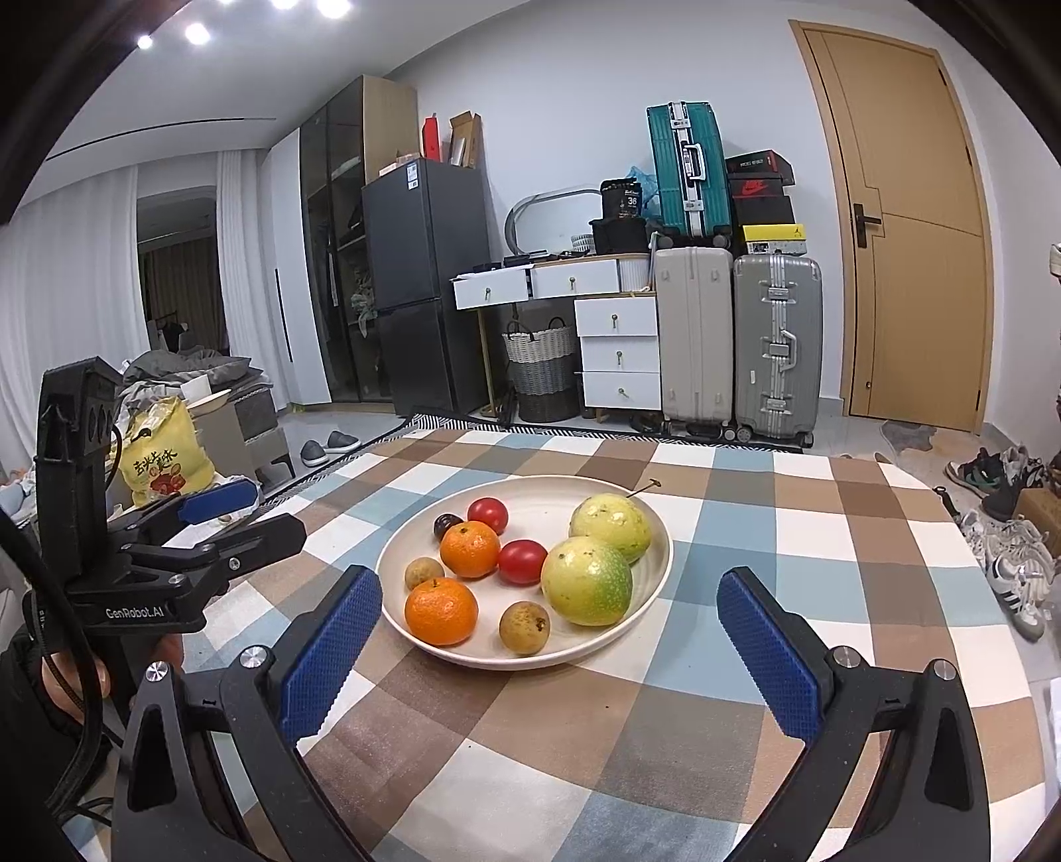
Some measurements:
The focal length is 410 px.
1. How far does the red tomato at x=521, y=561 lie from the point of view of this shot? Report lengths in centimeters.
The camera sees the red tomato at x=521, y=561 at a depth of 24.8 cm.
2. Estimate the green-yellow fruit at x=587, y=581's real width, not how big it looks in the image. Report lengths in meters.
For the green-yellow fruit at x=587, y=581, the width is 0.048 m.
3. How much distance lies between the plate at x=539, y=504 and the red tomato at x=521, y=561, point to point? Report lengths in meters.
As the crow flies, the plate at x=539, y=504 to the red tomato at x=521, y=561 is 0.101 m.
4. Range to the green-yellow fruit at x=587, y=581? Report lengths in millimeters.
Relative to the camera, the green-yellow fruit at x=587, y=581 sits at a depth of 199 mm.
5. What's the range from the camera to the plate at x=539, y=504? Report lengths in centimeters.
The z-distance from the camera to the plate at x=539, y=504 is 34.5 cm.
